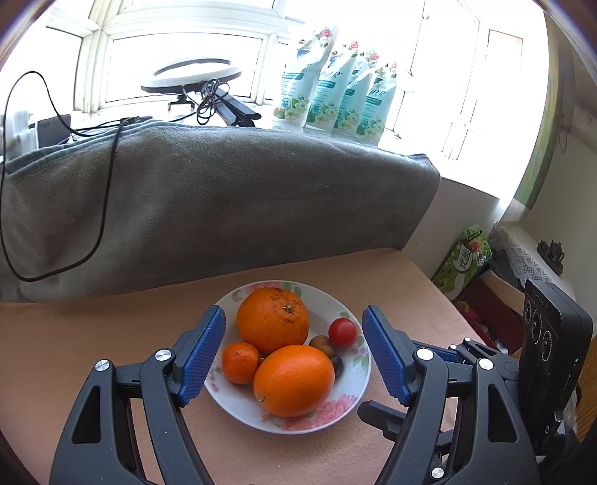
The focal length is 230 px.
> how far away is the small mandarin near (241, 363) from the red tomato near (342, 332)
0.108 meters.
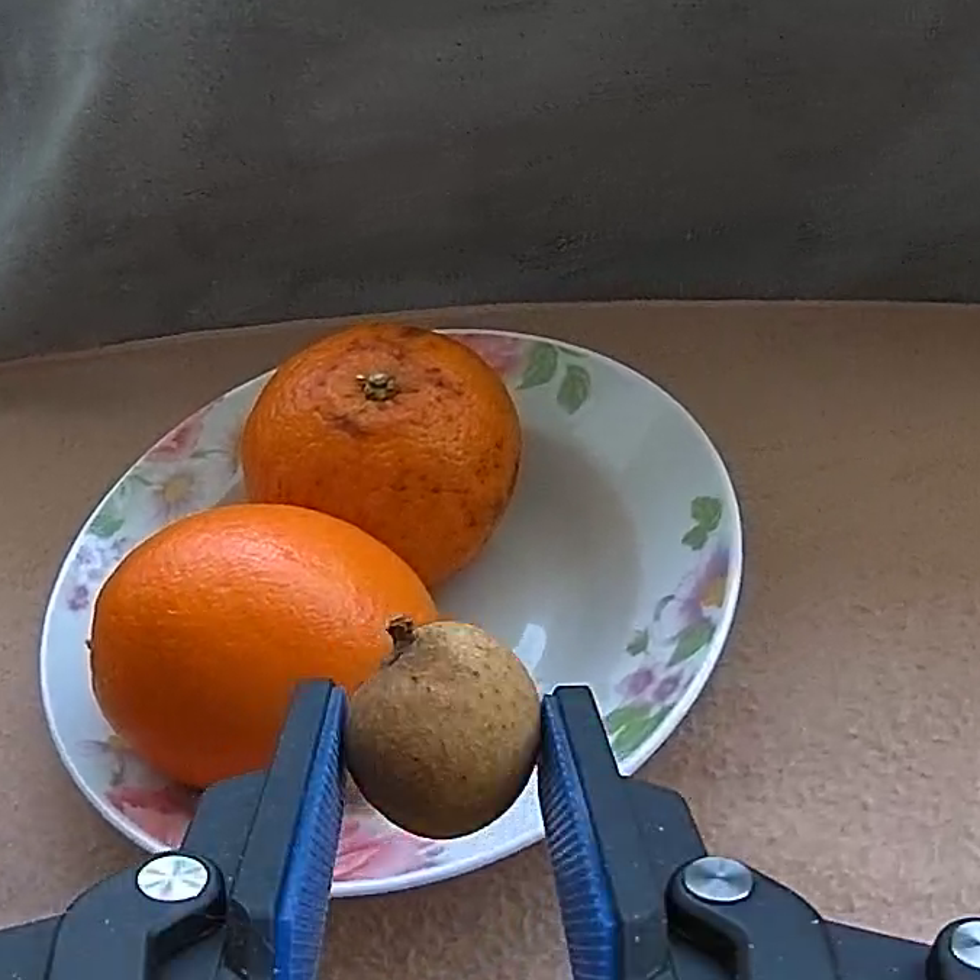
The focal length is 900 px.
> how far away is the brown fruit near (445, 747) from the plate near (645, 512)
0.126 meters.
